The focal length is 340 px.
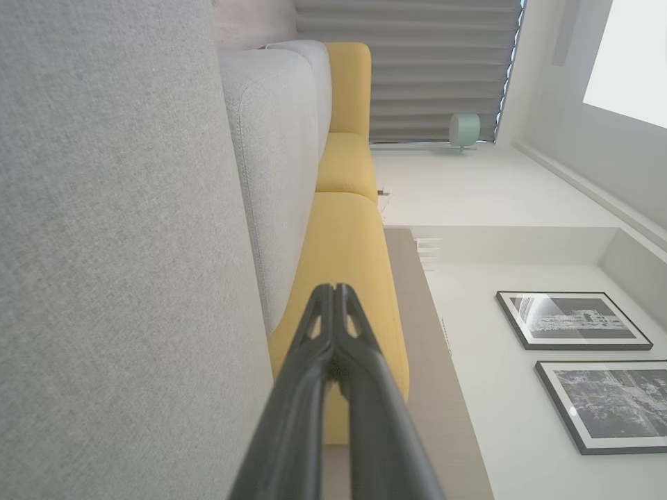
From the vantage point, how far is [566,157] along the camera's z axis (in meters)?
2.956

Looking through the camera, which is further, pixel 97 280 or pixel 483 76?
pixel 483 76

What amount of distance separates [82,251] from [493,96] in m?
4.140

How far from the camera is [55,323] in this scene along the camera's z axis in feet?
0.467

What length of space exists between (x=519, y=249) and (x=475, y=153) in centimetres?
161.0

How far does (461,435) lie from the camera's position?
3.152 ft

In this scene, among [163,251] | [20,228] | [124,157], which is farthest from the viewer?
[163,251]

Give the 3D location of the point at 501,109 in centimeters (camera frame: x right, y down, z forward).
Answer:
(174.6, -146.6, 356.8)

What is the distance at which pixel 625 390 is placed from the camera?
1.351 m

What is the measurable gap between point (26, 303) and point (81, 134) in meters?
0.082

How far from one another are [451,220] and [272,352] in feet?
5.463

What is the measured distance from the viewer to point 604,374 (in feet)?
4.664

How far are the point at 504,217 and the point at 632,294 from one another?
847mm

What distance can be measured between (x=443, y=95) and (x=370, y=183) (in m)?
2.254

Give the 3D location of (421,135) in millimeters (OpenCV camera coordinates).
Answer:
(960, -1248, 3763)

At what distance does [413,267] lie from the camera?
1.727 metres

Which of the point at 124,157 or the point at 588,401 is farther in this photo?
the point at 588,401

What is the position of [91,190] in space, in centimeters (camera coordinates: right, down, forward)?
(-11.8, -2.9, 16.4)

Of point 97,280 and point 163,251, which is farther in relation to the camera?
point 163,251

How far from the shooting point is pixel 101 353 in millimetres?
168

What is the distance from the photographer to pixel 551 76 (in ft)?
10.471

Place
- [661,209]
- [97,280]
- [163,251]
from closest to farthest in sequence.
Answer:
1. [97,280]
2. [163,251]
3. [661,209]

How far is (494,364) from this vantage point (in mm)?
1515
